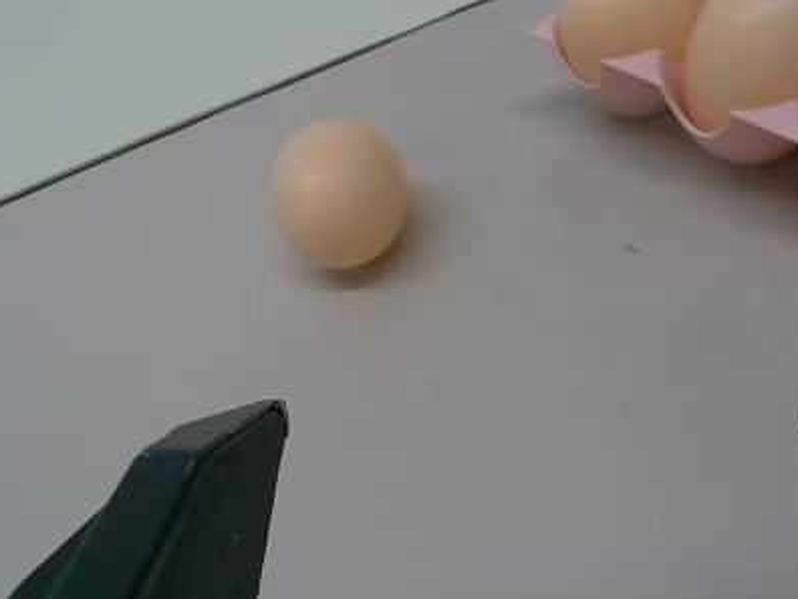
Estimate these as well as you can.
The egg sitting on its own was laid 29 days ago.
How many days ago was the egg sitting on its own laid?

It was laid 29 days ago.

The loose egg near (339, 194) width?

~37 millimeters

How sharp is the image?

Slightly soft and blurry

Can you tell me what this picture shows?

A single egg rests on a pale grey surface, with more eggs in a pink holder at the upper right and a dark gripper finger at the lower left.

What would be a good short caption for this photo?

Egg outside its carton

